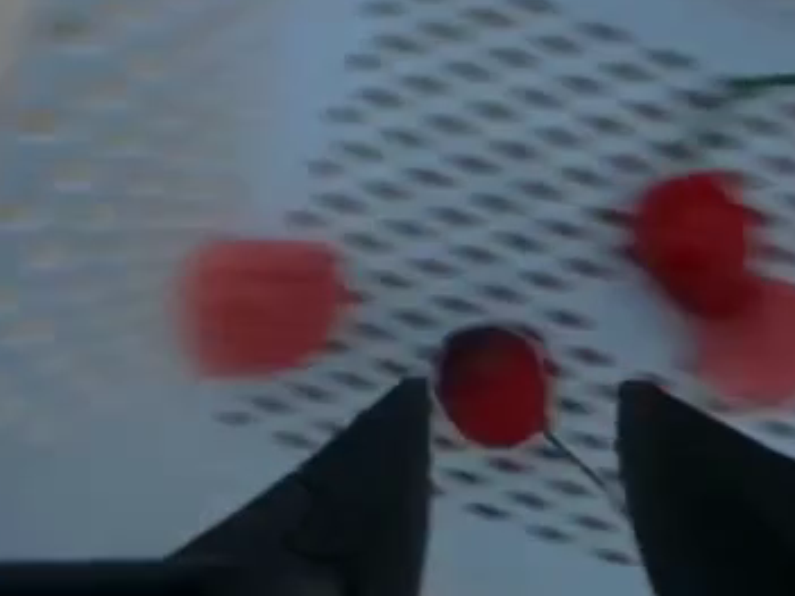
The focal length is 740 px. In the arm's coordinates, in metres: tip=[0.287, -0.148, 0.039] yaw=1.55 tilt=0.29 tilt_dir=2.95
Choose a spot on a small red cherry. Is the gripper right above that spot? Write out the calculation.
Small red cherry: at (494, 381)
Where the gripper would land: (501, 380)
Offset right in the image ~ -0.001 m
Offset up in the image ~ 0.000 m
Image right, in the arm's axes = (cos(yaw), sin(yaw)) = (cos(1.55), sin(1.55)) = (0.021, 1.000)
Image up, in the arm's axes = (-sin(yaw), cos(yaw)) = (-1.000, 0.021)
Move = offset right * image right + offset up * image up = -0.001 * (0.021, 1.000) + 0.000 * (-1.000, 0.021) = (0.000, -0.001) m
New position = tip + move = (0.287, -0.148) + (0.000, -0.001) = (0.287, -0.149) m
Length of the move = sqrt(0.000**2 + (-0.001)**2) = 0.001 m
Lined up (within 0.02 m)? 0.001 < 0.02, so yes
